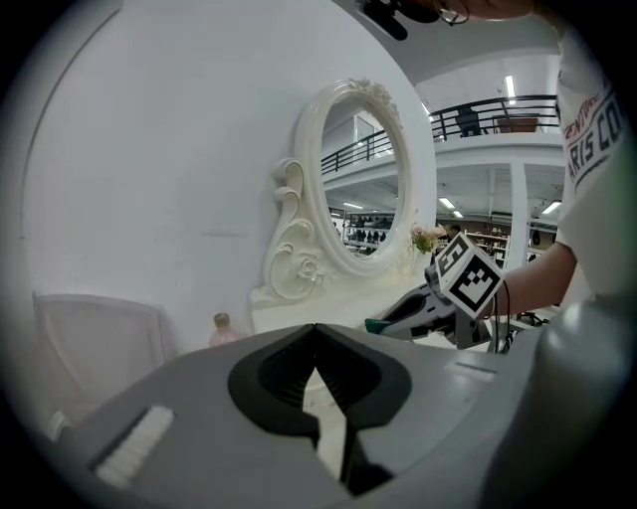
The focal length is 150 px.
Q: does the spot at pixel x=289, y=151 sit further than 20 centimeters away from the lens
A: yes
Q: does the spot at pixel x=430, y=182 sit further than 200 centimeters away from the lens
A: no
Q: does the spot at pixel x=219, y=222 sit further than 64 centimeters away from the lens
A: no
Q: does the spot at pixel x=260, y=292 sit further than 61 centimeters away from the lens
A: no
